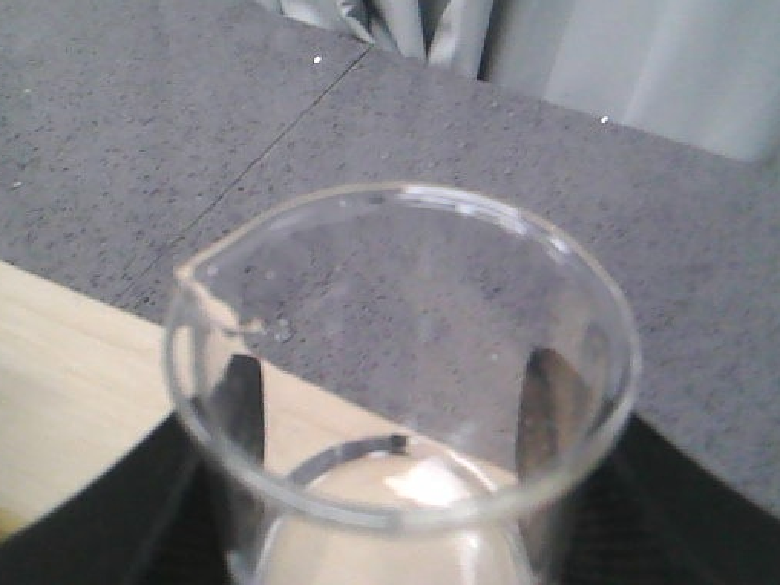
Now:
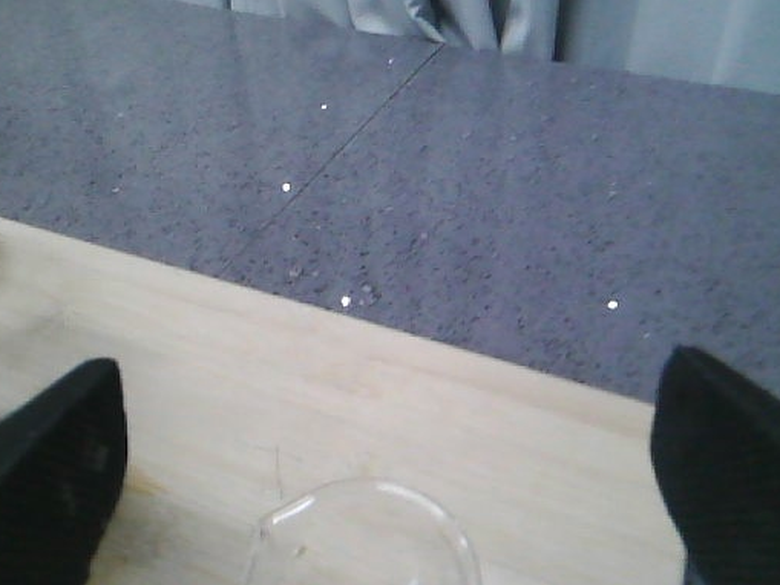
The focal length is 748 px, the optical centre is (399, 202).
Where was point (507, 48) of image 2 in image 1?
[434, 60]
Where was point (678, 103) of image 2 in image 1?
[588, 142]
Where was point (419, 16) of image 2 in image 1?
[350, 15]
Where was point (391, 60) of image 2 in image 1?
[318, 58]
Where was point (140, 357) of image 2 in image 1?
[33, 393]
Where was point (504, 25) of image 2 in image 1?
[434, 37]
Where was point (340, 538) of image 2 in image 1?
out of view
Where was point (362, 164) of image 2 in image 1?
[279, 179]
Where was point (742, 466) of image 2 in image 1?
on the gripper
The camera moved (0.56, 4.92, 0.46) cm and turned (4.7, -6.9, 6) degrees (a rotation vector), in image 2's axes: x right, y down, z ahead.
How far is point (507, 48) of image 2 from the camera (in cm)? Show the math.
Match in image 1: (434, 60)
Lens distortion: small
Without the rotation = (434, 60) rotated by (-4.7, 6.9, -6) degrees = (512, 114)
Shift in y = 114 - 48 = 66 px
Pixels from centre = 114 - 202 = -88 px
Depth = (focal length · move down - pixels from centre · move ahead) / shift = (748 · 4.92 - (-88) · 0.46) / 66 = (3680.16 - (-40.48)) / 66 = 3720.64 / 66 = 56.4 cm
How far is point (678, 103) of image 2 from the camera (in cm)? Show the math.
Match in image 1: (588, 142)
Lens distortion: small
Without the rotation = (588, 142) rotated by (-4.7, 6.9, -6) degrees = (682, 177)
Shift in y = 177 - 103 = 74 px
Pixels from centre = 177 - 202 = -25 px
Depth = (focal length · move down - pixels from centre · move ahead) / shift = (748 · 4.92 - (-25) · 0.46) / 74 = (3680.16 - (-11.5)) / 74 = 3691.66 / 74 = 49.9 cm
